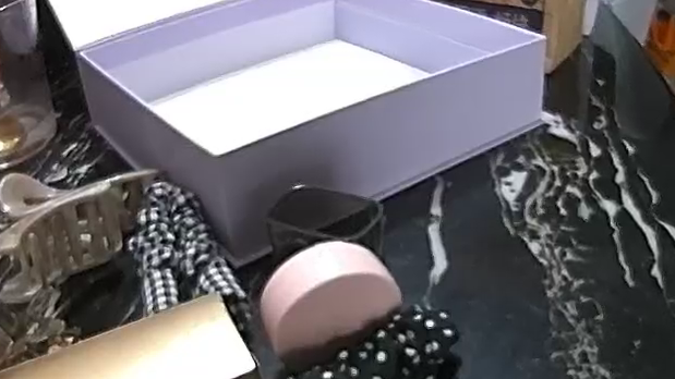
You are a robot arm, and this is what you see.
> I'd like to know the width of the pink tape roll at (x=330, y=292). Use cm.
It measures about 4.7 centimetres.
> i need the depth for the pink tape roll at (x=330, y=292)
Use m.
It's roughly 0.226 metres from the lens.
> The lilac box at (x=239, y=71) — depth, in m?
I'd estimate 0.503 metres.
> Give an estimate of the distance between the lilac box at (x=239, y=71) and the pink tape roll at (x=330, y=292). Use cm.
Approximately 33.1 centimetres.
